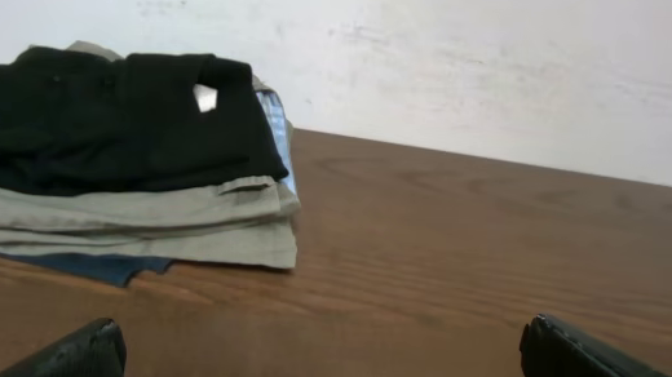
What is the fingertip distance to the black garment located at [84, 124]? A rough figure will do.
=> 30 cm
Should you shift left or right to be lined up with the dark fabric located at [110, 269]?
=> left
Tool tip moves 10 cm along its heading. Still short of the dark fabric located at [110, 269] afterwards?
=> yes
